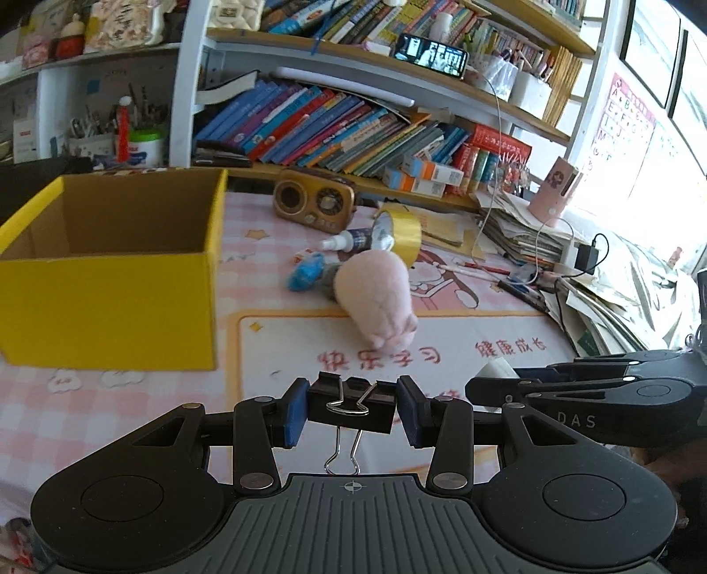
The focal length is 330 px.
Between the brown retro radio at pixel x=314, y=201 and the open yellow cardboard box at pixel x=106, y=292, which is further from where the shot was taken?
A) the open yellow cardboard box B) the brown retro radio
B
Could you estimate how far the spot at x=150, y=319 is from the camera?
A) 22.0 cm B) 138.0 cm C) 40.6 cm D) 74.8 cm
A
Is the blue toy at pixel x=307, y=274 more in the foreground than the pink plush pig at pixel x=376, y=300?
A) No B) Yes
A
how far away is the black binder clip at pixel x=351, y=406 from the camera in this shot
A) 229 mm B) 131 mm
B
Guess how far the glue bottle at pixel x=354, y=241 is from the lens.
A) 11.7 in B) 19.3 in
B
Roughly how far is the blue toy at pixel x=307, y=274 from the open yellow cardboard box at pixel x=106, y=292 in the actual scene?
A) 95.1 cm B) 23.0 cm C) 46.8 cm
B
